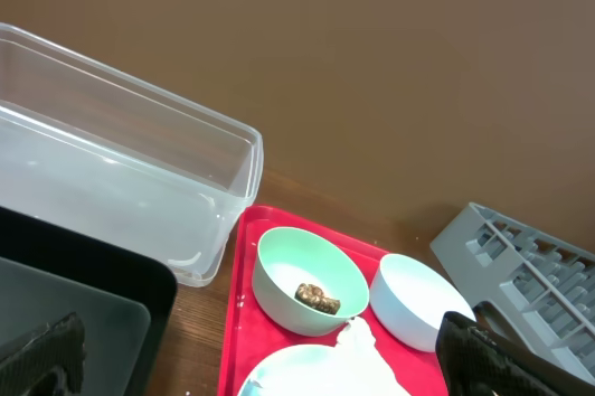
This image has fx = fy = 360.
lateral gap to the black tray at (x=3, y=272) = left by 19.3 centimeters
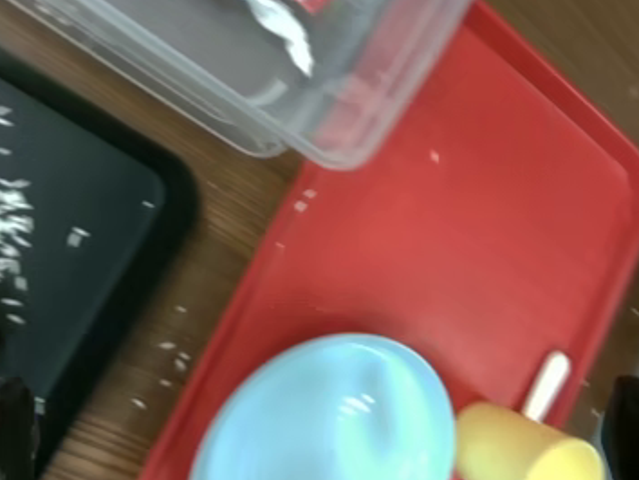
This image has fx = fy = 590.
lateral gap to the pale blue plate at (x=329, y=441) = right by 0.4 centimeters
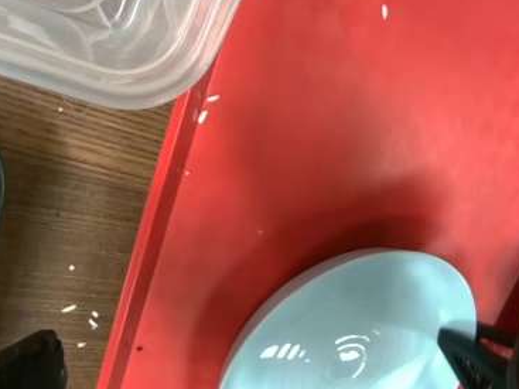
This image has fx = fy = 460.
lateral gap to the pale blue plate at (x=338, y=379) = right by 3.1 centimeters
